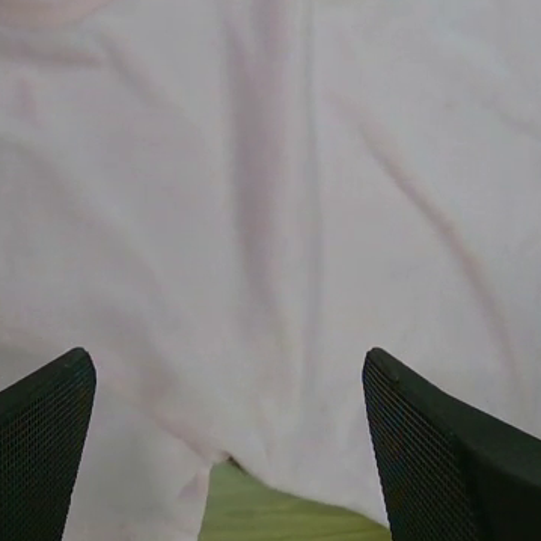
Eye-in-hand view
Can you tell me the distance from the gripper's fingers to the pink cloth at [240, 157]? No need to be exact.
17 centimeters away.
